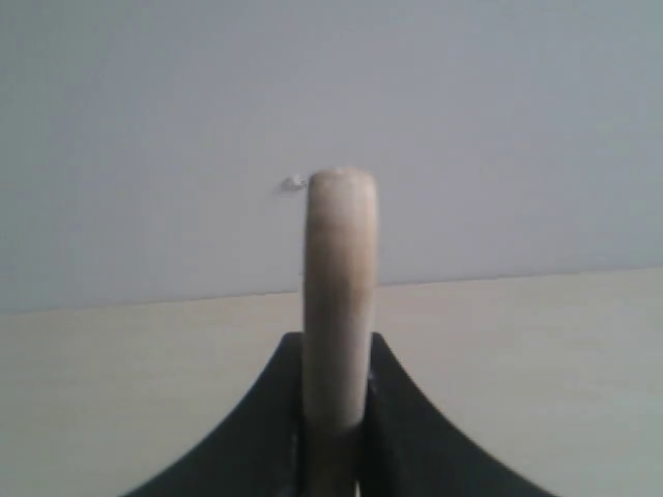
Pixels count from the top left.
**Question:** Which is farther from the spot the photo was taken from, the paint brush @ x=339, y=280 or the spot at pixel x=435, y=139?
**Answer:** the spot at pixel x=435, y=139

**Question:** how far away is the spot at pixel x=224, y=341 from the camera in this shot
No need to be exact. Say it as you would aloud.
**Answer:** nineteen inches

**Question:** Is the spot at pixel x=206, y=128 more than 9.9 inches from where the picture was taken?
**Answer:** yes

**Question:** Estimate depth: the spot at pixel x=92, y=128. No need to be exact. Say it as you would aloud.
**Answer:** seventeen inches

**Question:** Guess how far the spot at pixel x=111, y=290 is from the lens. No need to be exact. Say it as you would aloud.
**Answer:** twenty inches

